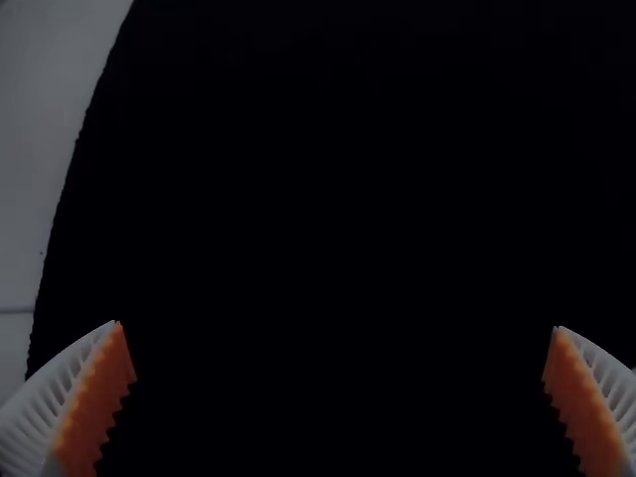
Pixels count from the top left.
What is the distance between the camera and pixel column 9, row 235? ~30.1 centimetres.
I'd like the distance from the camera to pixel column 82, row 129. ~35.9 centimetres.
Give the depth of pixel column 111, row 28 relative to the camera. ~46.3 centimetres.
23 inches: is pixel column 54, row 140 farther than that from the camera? No.
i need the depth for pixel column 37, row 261 ~29.1 centimetres.
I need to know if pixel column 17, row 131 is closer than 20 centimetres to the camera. No.
